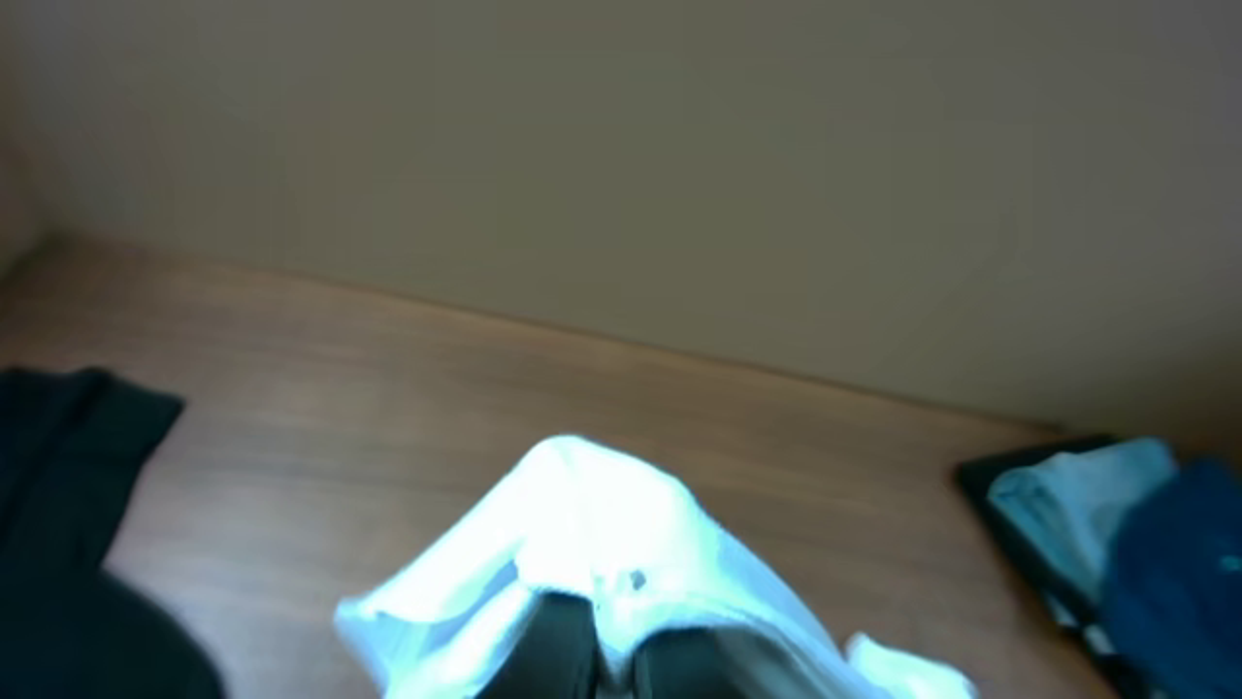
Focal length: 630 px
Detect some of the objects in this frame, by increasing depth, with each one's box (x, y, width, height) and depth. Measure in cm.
1. black cloth: [0, 369, 223, 330], 57.7 cm
2. dark blue cloth: [1100, 460, 142, 239], 58.9 cm
3. light blue cloth: [988, 437, 190, 165], 66.4 cm

